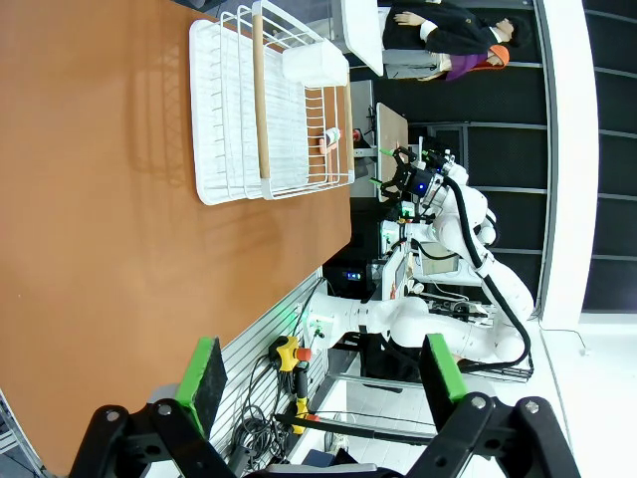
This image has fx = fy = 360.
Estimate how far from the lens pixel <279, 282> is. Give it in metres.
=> Around 0.800 m
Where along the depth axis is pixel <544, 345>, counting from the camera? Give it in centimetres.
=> Around 307.8 cm
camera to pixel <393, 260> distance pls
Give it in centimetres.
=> Around 264.4 cm
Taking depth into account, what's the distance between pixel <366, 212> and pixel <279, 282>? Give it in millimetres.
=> Around 1712 mm
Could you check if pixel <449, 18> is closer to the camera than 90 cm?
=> No
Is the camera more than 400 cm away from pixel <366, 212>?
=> No
